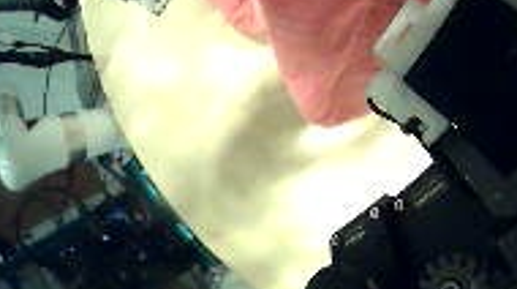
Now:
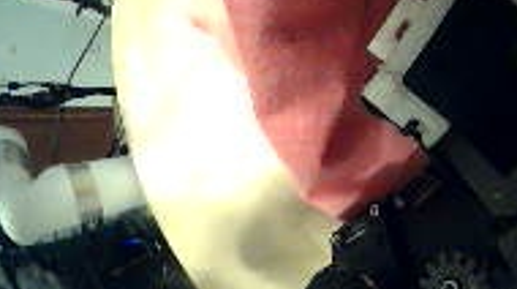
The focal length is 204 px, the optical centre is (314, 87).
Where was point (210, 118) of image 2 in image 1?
[170, 38]
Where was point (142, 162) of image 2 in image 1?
[119, 98]
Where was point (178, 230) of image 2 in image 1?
[150, 143]
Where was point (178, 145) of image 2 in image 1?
[147, 68]
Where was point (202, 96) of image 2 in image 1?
[164, 26]
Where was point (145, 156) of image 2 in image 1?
[121, 92]
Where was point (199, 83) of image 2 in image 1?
[161, 18]
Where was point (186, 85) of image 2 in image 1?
[152, 23]
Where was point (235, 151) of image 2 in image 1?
[187, 53]
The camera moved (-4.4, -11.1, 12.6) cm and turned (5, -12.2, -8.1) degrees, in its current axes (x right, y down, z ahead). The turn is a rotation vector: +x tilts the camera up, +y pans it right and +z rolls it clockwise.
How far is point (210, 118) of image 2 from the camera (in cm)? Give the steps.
Same point in image 1: (170, 38)
Lens distortion: too large to triangulate
Depth by eye ≈ 20.1 cm
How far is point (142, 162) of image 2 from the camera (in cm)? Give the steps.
Same point in image 1: (119, 98)
Lens distortion: too large to triangulate
Depth by eye ≈ 24.2 cm
